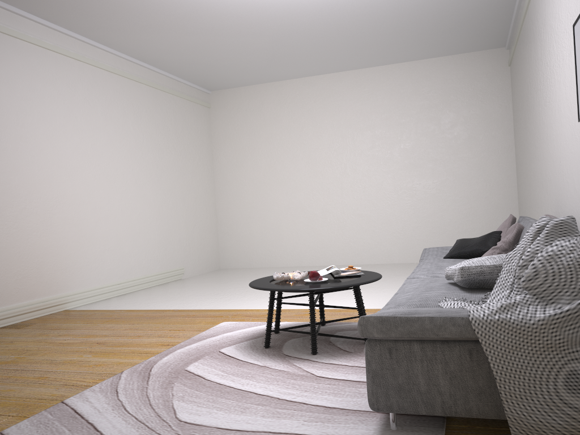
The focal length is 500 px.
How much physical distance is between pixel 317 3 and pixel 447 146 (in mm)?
3355

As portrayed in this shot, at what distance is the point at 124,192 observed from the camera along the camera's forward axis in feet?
21.9

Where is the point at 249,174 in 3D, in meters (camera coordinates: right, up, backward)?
(-1.07, 0.78, -8.89)

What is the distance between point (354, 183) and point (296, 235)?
135cm

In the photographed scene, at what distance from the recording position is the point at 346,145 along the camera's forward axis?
27.4ft

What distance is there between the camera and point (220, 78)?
8.26 meters

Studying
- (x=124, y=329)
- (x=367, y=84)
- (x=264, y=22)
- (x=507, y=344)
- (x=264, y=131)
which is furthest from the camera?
(x=264, y=131)

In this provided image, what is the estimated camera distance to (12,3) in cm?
505

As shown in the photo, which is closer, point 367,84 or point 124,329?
point 124,329

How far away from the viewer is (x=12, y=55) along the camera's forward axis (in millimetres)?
5136

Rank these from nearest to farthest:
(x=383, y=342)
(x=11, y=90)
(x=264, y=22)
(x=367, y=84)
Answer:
(x=383, y=342) → (x=11, y=90) → (x=264, y=22) → (x=367, y=84)

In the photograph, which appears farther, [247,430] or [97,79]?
[97,79]

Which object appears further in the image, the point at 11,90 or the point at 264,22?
the point at 264,22

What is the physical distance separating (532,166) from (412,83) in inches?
114

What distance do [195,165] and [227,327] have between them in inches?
192

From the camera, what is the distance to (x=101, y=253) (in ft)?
20.3

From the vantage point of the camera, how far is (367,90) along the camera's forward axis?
8.21 m

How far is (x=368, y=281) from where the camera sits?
3.26 m

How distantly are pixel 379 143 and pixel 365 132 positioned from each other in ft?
0.96

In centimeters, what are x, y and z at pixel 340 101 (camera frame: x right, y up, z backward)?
(50, 195, -836)

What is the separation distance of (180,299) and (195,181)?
3.03 meters

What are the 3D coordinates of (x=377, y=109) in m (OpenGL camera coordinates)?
(1.10, 1.78, -8.18)

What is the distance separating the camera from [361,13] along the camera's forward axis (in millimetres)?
5888
